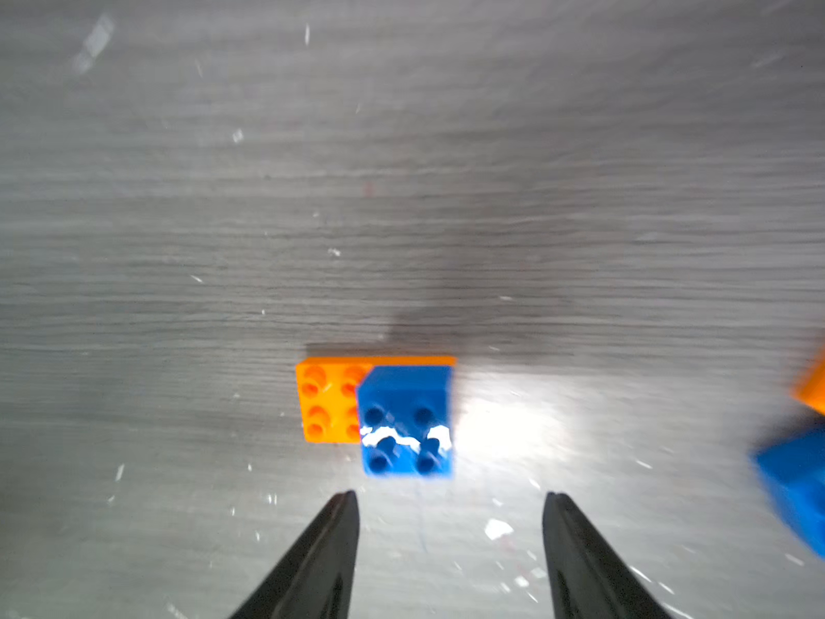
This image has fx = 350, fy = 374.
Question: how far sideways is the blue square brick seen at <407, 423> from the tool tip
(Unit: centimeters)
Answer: 1.9 left

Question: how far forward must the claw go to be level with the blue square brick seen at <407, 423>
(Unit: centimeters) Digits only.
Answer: 2.3

